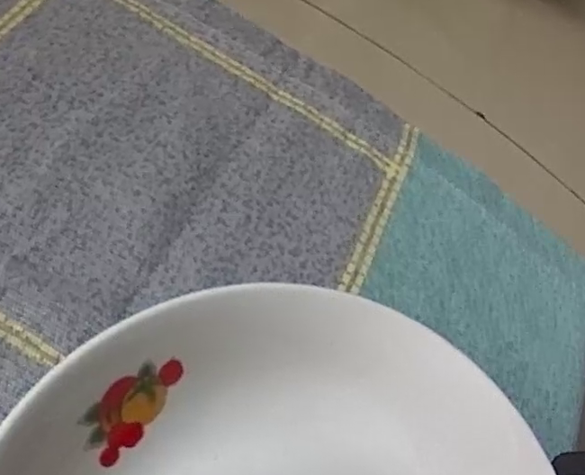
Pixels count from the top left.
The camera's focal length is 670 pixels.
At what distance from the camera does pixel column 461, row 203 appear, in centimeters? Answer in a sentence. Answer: The camera sees pixel column 461, row 203 at a depth of 27.4 centimeters.
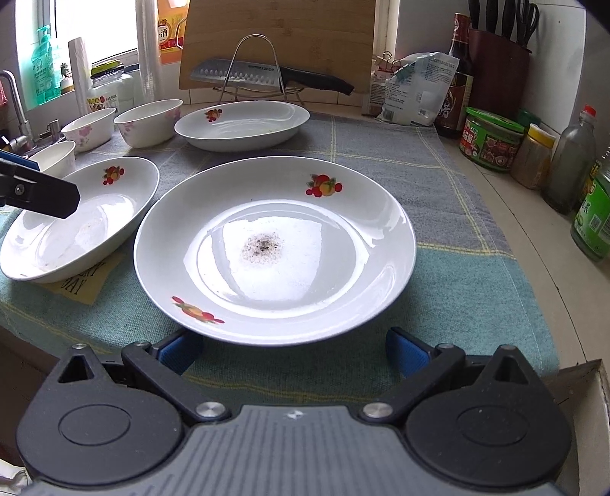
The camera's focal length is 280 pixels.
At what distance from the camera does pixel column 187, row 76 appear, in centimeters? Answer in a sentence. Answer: The camera sees pixel column 187, row 76 at a depth of 38.9 centimeters.
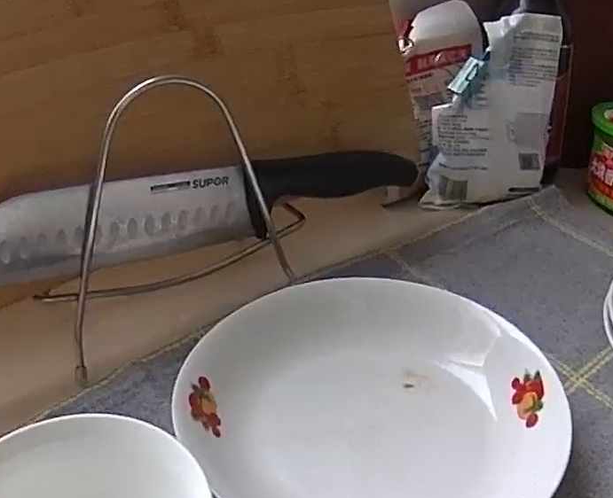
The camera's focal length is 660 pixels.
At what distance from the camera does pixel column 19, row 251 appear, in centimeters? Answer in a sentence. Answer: The camera sees pixel column 19, row 251 at a depth of 30.9 centimeters.
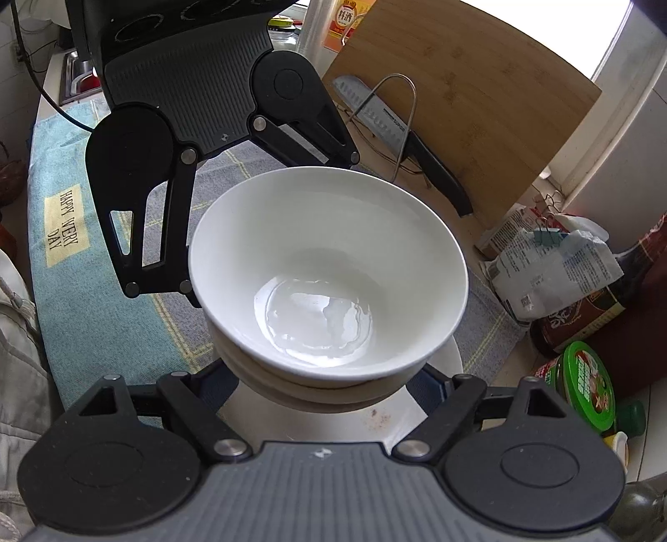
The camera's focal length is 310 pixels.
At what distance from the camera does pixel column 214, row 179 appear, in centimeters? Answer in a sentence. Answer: The camera sees pixel column 214, row 179 at a depth of 33.2 centimeters.
